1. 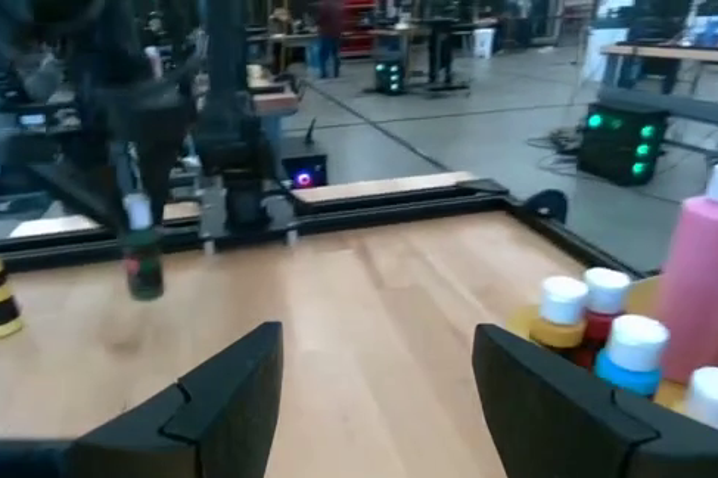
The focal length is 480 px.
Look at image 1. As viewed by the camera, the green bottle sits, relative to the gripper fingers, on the left.
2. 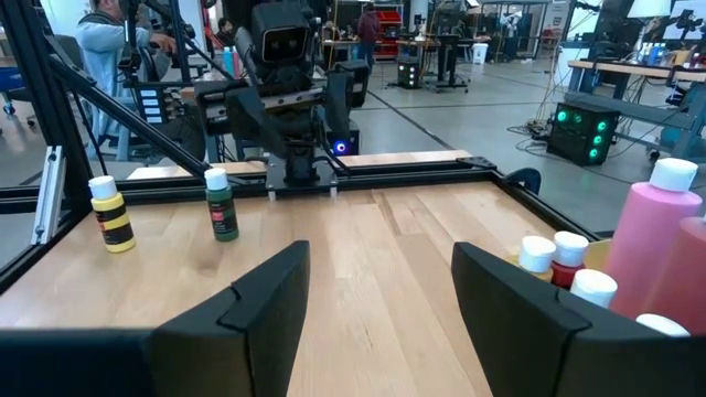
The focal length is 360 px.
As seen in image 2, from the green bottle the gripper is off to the right.
